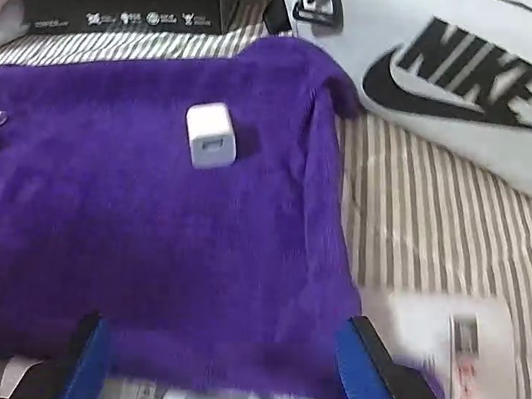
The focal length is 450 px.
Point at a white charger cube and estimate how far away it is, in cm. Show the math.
Position in the image: (209, 123)
Edge pixels: (207, 103), (215, 167)
Span in pixels = sqrt((215 - 207)**2 + (167 - 103)**2) = 64 px
Actual span ~ 4.1 cm
Depth = focal length * actual span / span in pixels = 450 * 4.1 / 64 = 28.8 cm
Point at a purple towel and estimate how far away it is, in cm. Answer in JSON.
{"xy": [217, 276], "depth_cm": 23.3}
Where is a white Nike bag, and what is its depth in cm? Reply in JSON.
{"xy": [508, 11], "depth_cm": 20.2}
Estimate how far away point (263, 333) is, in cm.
20.8
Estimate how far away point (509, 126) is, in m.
0.23
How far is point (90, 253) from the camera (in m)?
0.25
